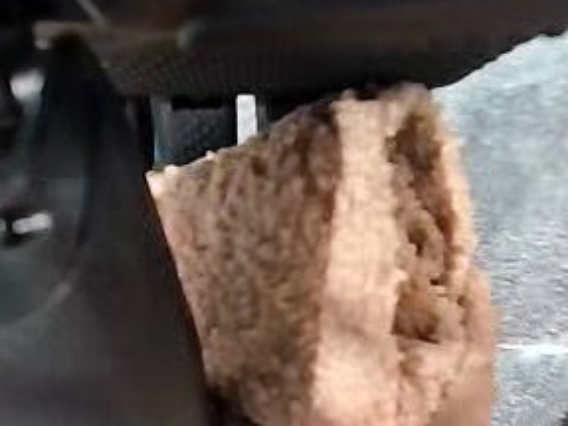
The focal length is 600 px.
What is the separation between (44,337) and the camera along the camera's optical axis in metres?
0.059

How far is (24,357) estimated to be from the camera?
0.195 ft

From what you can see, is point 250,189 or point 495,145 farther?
point 495,145

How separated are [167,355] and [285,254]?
0.79 inches

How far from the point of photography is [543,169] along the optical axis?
1.702 feet

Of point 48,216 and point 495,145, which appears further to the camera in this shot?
point 495,145

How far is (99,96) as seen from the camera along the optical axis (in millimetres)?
62

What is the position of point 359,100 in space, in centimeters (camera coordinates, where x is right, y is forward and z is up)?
(0.9, 7.4, 1.3)

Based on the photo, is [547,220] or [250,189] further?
[547,220]

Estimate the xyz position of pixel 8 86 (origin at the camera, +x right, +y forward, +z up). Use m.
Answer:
(-0.026, 0.055, 0.012)

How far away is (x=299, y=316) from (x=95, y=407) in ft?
0.091

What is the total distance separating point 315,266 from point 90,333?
0.097 ft

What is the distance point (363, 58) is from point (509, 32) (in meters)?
0.016

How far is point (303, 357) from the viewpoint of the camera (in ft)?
0.252

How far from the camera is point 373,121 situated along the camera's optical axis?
0.242 ft

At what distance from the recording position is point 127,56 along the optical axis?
69 mm

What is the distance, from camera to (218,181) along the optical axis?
8.7 cm
